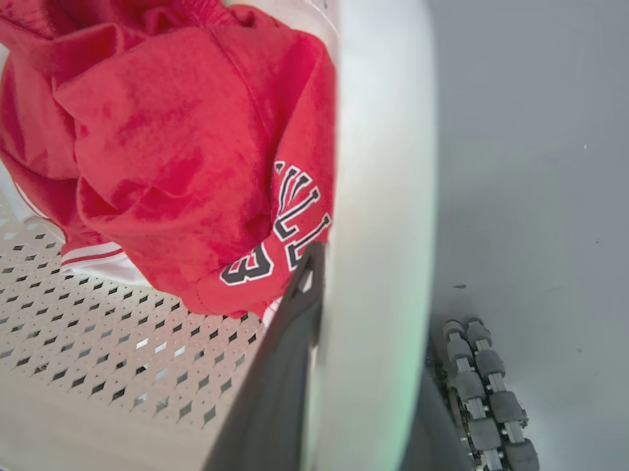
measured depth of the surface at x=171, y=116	14.5 cm
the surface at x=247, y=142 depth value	14.6 cm
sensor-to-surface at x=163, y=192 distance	14.8 cm
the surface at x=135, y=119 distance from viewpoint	14.2 cm
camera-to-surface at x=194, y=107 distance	14.6 cm
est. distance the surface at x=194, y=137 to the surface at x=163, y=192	2.9 cm
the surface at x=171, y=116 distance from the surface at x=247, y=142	3.5 cm
